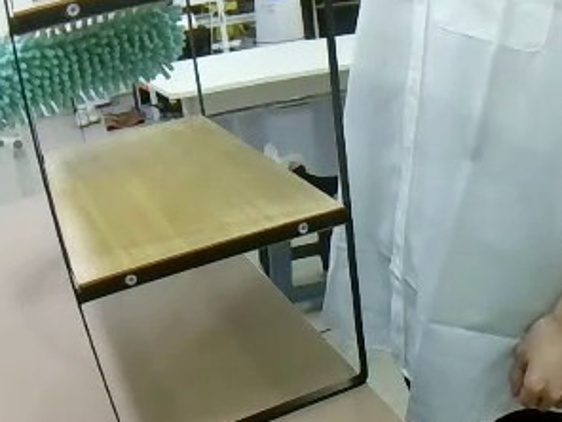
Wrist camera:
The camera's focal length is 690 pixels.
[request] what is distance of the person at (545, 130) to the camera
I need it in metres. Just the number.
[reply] 0.588
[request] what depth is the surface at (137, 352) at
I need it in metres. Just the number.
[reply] 0.661
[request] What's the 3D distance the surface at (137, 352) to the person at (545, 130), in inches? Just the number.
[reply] 17.5
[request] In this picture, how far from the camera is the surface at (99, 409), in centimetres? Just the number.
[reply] 58.1
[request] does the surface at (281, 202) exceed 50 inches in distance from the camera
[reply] No
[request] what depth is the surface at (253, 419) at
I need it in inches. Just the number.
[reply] 21.0
